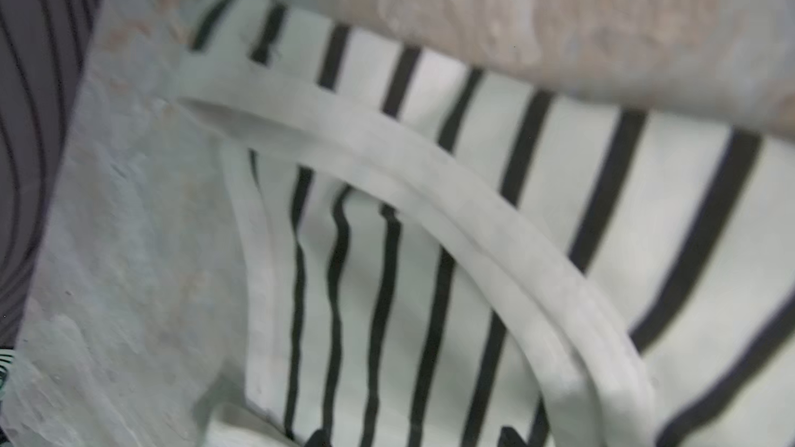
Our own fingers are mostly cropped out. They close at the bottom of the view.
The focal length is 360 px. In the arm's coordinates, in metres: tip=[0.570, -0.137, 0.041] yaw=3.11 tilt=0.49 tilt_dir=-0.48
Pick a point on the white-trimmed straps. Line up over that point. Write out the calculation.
White-trimmed straps: pixel (408, 169)
Spot straight below the gripper: (454, 373)
Offset right in the image ≈ -0.011 m
Offset up in the image ≈ 0.064 m
Image right, in the arm's axes = (cos(yaw), sin(yaw)) = (cos(3.11), sin(3.11)) = (-1.000, 0.032)
Image up, in the arm's axes = (-sin(yaw), cos(yaw)) = (-0.032, -1.000)
Move = offset right × image right + offset up × image up = -0.011 × (-1.000, 0.032) + 0.064 × (-0.032, -1.000) = (0.009, -0.064) m
New position = tip + move = (0.570, -0.137) + (0.009, -0.064) = (0.579, -0.201) m
Distance to move = √(0.009² + (-0.064)²) = 0.065 m
Already lined up (within 0.02 m)? 0.065 ≥ 0.02, so no
